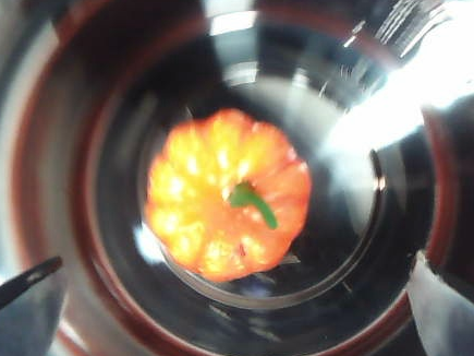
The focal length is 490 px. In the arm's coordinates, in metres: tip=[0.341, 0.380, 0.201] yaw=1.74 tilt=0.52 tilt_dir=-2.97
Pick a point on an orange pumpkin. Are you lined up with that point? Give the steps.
Orange pumpkin: at (226, 194)
Where the gripper would land: (238, 262)
Offset right in the image ≈ -0.005 m
Offset up in the image ≈ 0.028 m
Image right, in the arm's axes = (cos(yaw), sin(yaw)) = (cos(1.74), sin(1.74)) = (-0.168, 0.986)
Image up, in the arm's axes = (-sin(yaw), cos(yaw)) = (-0.986, -0.168)
Move = offset right × image right + offset up × image up = -0.005 × (-0.168, 0.986) + 0.028 × (-0.986, -0.168) = (-0.027, -0.010) m
Target = tip + move = (0.341, 0.380) + (-0.027, -0.010) = (0.314, 0.370) m
Distance to move = √((-0.027)² + (-0.010)²) = 0.029 m
Lined up (within 0.02 m)? 0.029 ≥ 0.02, so no
